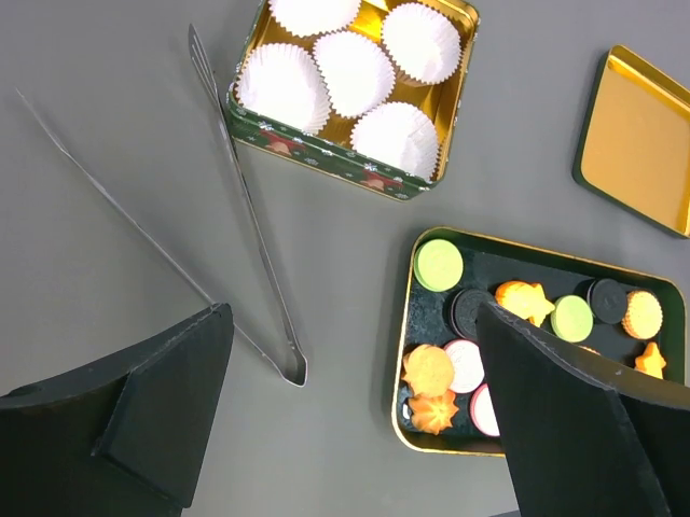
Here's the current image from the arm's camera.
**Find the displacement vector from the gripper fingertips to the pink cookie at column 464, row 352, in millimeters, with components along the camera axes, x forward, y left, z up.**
[211, -96, -61]

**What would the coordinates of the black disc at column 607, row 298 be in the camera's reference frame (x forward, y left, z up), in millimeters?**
[410, -252, -39]

